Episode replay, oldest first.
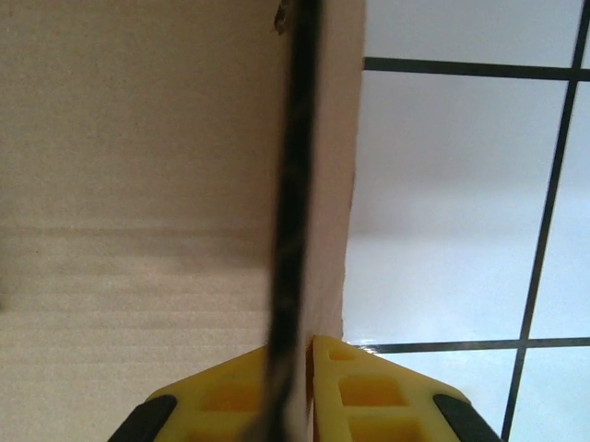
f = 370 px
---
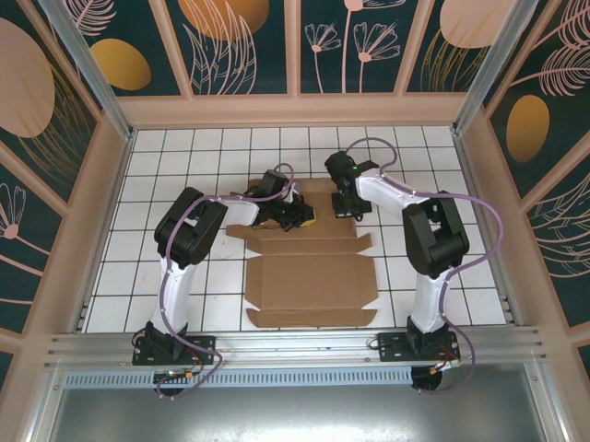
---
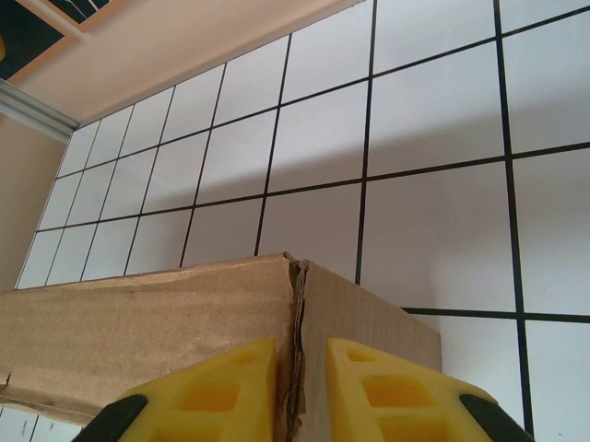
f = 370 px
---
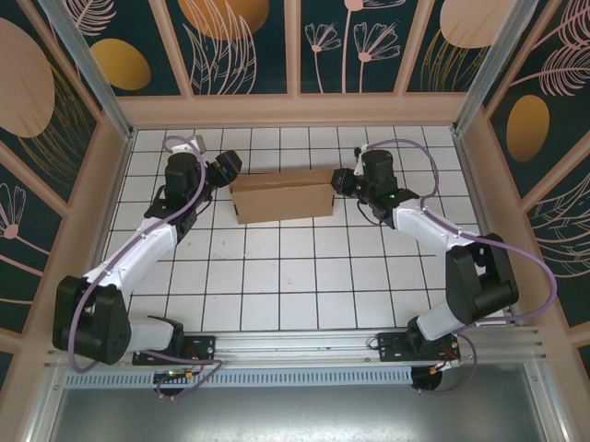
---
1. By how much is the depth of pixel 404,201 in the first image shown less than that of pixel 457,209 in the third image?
4.5 inches.
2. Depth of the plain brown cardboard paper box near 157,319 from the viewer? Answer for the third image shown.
5.1 inches.
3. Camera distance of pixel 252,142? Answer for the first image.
4.5 inches.
